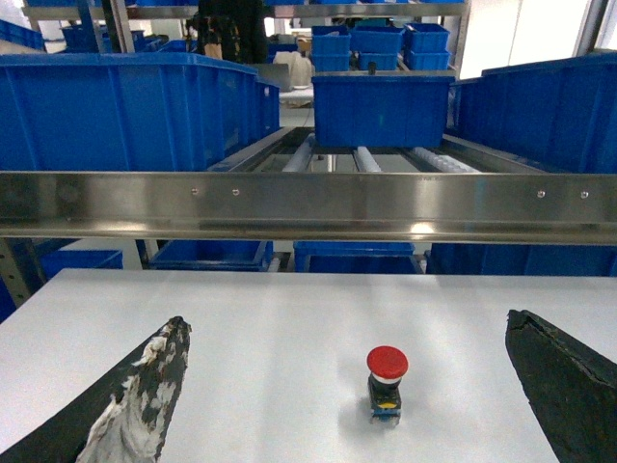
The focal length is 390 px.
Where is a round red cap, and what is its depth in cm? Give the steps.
Position in the image: (387, 361)
Endpoints: (367, 362), (407, 362)
Apparent size = 407 − 367 = 40 px
True size ≈ 3.7 cm
Depth = focal length × true size ÷ apparent size = 390 × 3.7 ÷ 40 = 36.1 cm
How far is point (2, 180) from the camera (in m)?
0.525
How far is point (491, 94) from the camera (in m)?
0.855
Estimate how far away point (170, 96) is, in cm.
49.4
